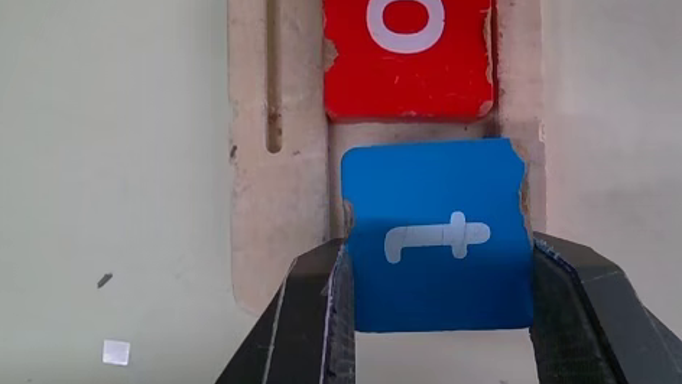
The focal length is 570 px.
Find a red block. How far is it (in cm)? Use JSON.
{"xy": [405, 12], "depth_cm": 9.9}
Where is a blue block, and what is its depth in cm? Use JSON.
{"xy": [441, 247], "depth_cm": 9.0}
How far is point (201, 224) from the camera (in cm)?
10.8
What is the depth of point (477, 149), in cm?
9.1
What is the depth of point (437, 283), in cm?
9.0
